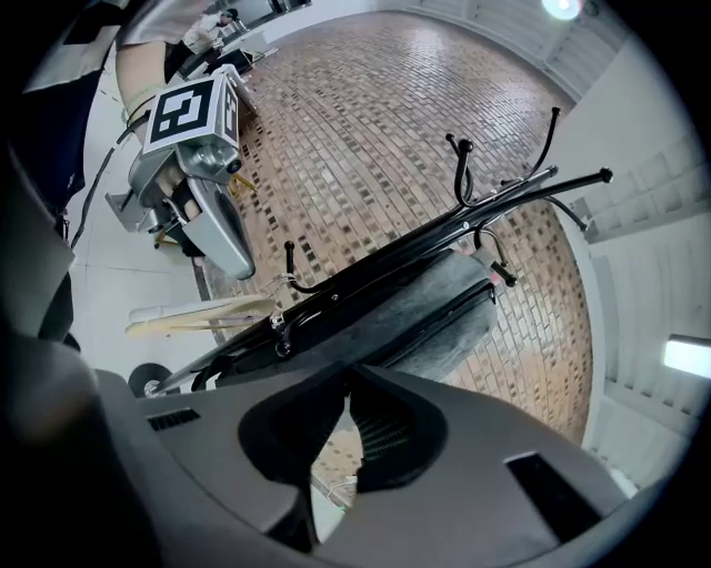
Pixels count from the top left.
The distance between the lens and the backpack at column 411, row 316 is 13.7 centimetres.
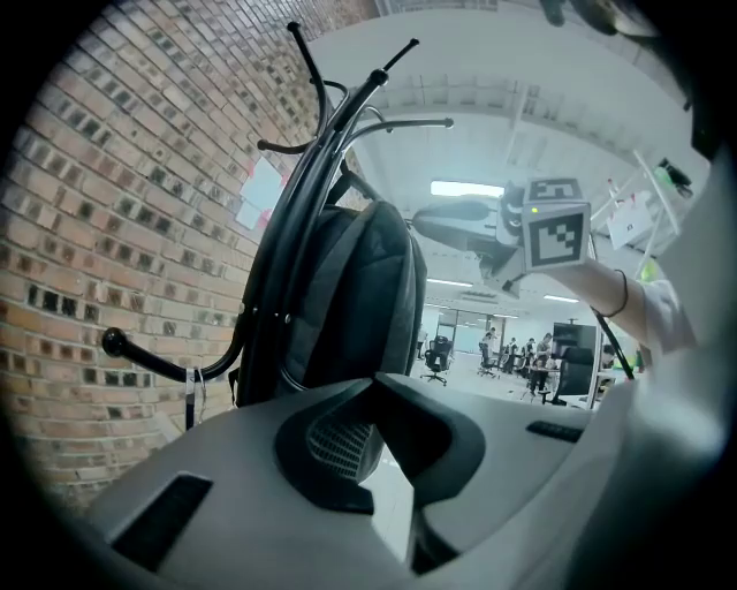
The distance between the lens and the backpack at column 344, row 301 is 18.5 centimetres.
